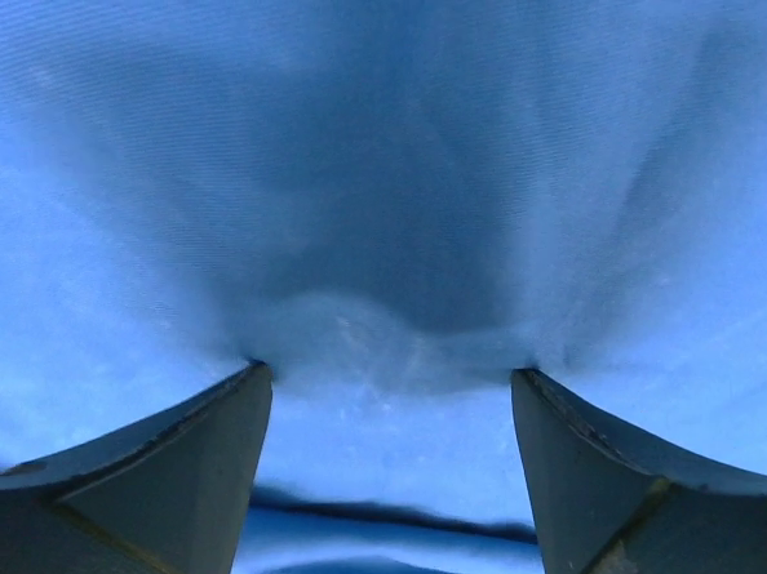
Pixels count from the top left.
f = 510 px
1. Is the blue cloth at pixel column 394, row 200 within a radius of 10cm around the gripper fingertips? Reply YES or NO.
YES.
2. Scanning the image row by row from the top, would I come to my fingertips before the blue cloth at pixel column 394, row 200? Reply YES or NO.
NO.
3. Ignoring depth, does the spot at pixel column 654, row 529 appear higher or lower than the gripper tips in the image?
Lower.
